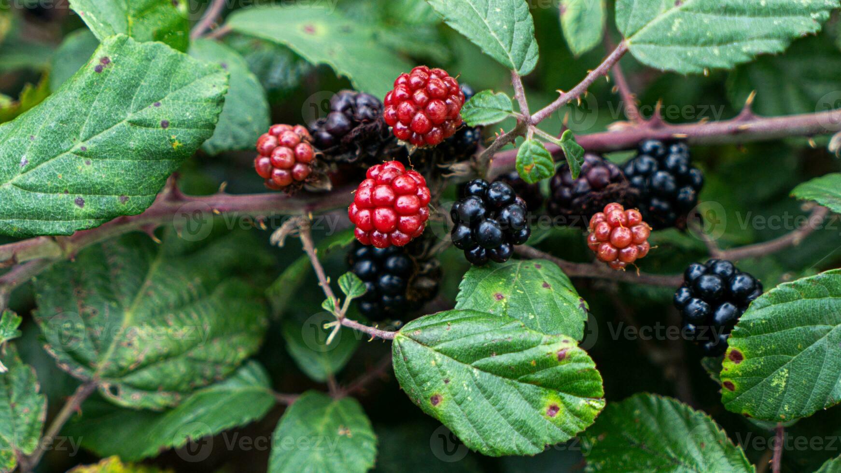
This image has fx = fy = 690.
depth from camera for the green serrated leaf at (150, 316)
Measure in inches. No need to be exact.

~7 in

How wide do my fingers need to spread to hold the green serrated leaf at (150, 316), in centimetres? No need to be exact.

~5 cm

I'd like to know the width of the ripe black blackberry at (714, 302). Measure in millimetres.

~18 mm

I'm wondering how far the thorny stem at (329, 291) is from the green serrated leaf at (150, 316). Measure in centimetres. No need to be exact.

~6 cm

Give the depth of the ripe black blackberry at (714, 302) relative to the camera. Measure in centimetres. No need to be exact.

~14 cm

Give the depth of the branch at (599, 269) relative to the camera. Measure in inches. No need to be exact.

~6 in

